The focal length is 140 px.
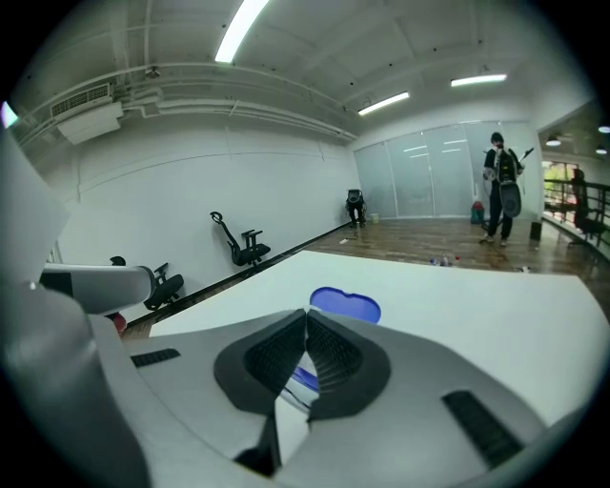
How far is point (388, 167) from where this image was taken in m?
3.441

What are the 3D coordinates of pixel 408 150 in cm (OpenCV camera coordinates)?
(265.2, -239.9, 289.6)

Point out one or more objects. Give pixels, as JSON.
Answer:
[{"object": "pack", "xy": [303, 377]}]

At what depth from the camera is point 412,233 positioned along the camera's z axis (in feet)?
7.788

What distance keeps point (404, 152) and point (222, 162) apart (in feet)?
13.862

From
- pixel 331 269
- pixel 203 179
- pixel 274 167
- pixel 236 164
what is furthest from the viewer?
pixel 274 167

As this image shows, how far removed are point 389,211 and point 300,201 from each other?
2.673 m

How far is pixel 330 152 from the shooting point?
3.636 metres

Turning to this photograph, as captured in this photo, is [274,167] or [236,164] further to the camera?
[274,167]

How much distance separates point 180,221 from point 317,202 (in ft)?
9.054

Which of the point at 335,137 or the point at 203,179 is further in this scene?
the point at 335,137

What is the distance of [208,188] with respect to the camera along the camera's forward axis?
189.3cm

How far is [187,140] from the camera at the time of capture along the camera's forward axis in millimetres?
1579

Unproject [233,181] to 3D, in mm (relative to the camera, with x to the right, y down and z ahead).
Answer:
(-1218, -1006, 2130)

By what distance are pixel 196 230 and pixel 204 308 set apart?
206.2 cm

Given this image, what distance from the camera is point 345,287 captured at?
0.299 meters

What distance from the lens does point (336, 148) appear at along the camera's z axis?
381.9 cm

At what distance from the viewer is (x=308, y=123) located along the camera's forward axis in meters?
2.576
